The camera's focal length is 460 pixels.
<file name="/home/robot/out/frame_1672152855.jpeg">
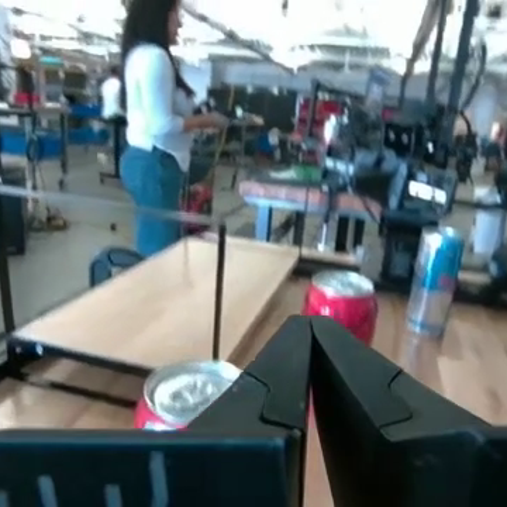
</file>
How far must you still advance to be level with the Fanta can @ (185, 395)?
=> 0.088 meters.
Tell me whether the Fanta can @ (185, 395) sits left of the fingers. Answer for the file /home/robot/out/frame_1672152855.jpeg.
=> Yep.
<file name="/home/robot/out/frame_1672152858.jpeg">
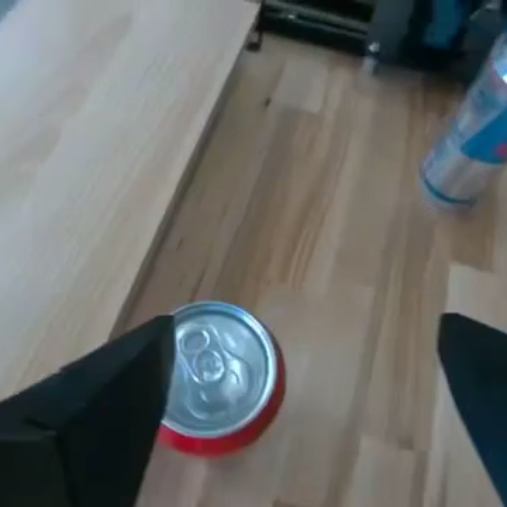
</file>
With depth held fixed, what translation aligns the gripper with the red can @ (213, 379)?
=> Left by 0.032 meters, then down by 0.052 meters.
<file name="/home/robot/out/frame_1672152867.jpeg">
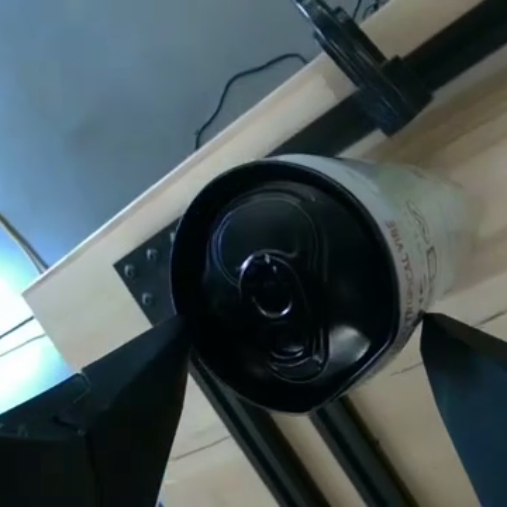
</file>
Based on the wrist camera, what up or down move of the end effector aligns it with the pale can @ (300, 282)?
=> Up by 0.018 meters.
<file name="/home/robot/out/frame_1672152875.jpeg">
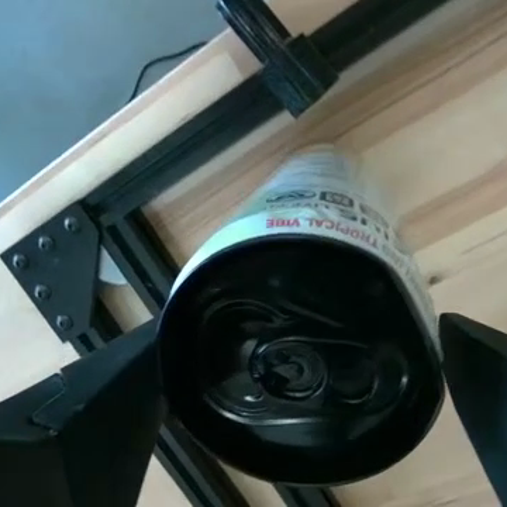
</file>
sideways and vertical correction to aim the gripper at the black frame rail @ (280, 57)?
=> Left by 0.006 meters, then up by 0.069 meters.
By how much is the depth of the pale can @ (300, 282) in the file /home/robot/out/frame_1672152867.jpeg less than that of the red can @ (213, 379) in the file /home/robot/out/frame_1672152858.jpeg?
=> 0.084 meters.
